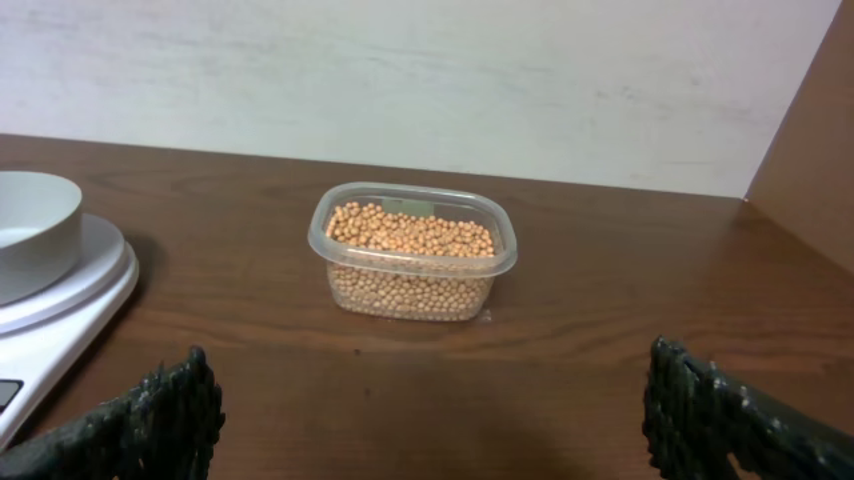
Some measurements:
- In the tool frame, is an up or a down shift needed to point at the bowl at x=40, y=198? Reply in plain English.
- To aim directly at the bowl at x=40, y=198, the end effector must shift, in its own frame, down.
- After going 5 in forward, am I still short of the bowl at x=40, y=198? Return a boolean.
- true
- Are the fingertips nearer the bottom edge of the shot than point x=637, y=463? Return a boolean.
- False.
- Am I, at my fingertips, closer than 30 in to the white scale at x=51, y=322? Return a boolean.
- true
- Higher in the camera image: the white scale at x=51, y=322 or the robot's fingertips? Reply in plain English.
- In the camera image, the white scale at x=51, y=322 appears higher than the robot's fingertips.
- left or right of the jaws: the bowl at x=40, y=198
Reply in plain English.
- Relative to my fingers, the bowl at x=40, y=198 is on my left.
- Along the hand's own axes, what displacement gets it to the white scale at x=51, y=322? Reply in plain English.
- The fingertips will meet the white scale at x=51, y=322 after a gripper-frame move of 9.4 in left, 3.6 in down and 6.1 in forward.
